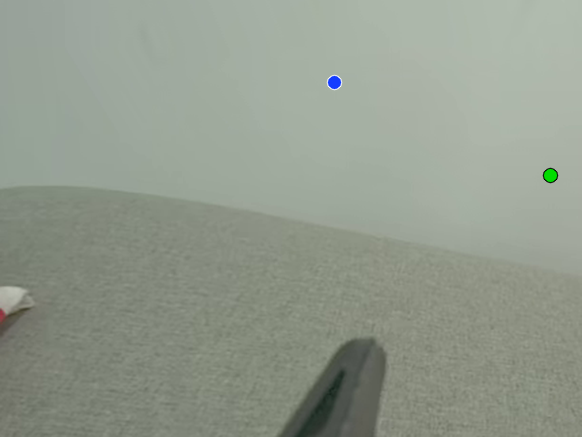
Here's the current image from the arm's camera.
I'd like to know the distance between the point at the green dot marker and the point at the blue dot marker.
around 22.1 centimetres
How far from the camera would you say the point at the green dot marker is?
around 62.3 centimetres
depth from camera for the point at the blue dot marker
around 63.4 centimetres
